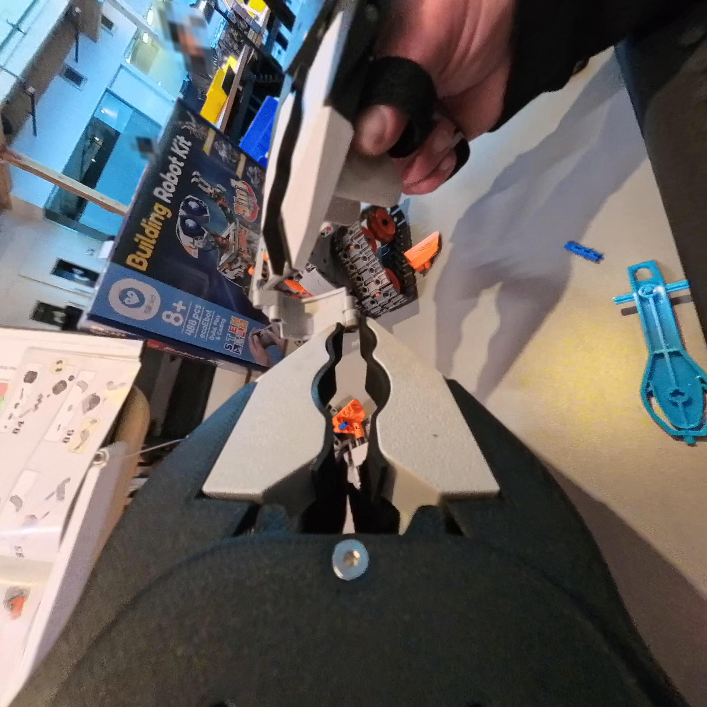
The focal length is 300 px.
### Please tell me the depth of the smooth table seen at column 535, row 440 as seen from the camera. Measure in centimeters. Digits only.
18.6

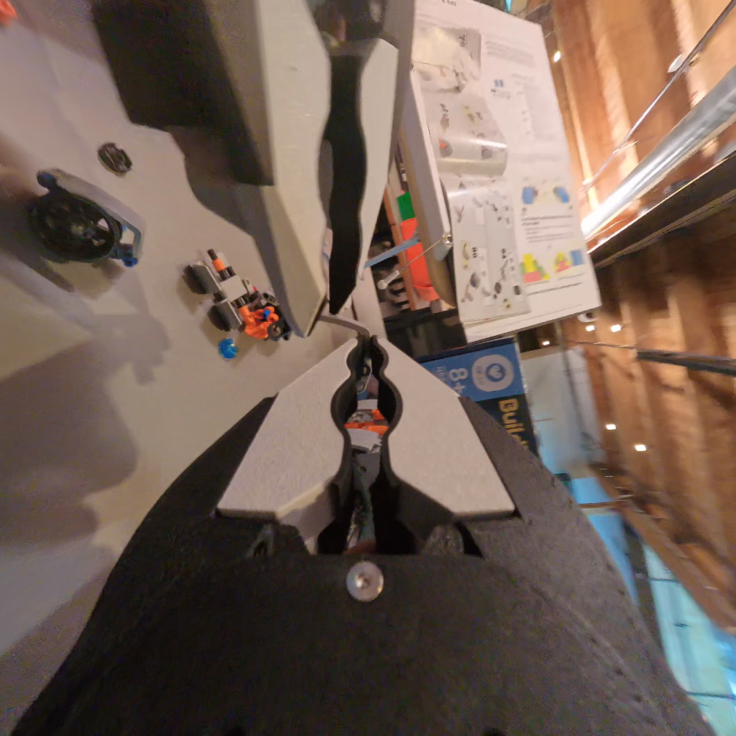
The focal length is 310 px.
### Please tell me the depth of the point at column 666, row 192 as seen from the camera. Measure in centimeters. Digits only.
295.0

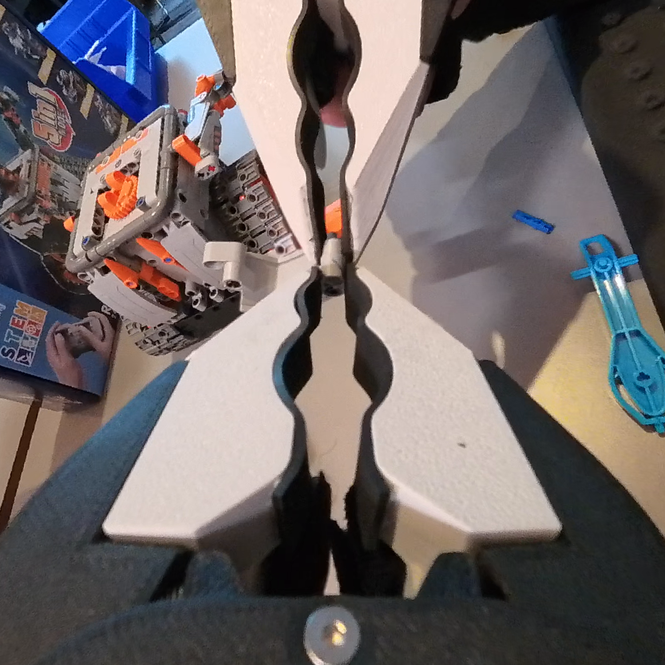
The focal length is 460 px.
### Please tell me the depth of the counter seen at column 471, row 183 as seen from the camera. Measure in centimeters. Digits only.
28.6

